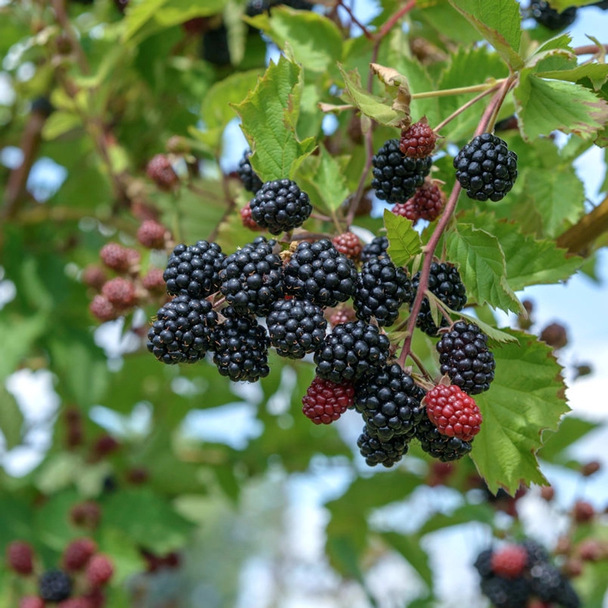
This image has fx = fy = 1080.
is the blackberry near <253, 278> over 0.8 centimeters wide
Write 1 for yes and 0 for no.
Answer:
1
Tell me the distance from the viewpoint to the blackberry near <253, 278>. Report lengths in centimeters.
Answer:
31.9 centimeters.
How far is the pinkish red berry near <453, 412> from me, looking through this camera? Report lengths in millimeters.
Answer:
310 millimeters.
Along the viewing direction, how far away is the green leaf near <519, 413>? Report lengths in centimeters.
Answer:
35.9 centimeters.
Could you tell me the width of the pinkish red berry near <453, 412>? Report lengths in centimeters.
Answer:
1.9 centimeters.
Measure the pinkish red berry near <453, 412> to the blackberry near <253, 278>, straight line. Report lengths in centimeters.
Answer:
7.0 centimeters.
